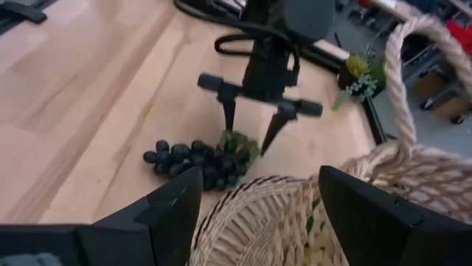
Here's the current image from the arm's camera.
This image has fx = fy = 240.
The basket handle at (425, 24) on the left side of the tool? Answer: no
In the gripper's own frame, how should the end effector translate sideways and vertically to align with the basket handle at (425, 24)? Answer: It's 15.1 cm to the right and 7.3 cm up in the gripper's frame.
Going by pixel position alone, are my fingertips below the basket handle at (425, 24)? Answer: Yes.
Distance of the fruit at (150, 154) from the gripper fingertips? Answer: About 22.3 cm from the fruit at (150, 154).
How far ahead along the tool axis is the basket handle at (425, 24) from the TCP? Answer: Roughly 12.7 cm.
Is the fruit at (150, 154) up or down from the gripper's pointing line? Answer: For pointing at the fruit at (150, 154), the required vertical shift in the end effector's frame is down.
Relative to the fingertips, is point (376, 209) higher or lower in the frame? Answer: In the frame, point (376, 209) appears lower than the fingertips.
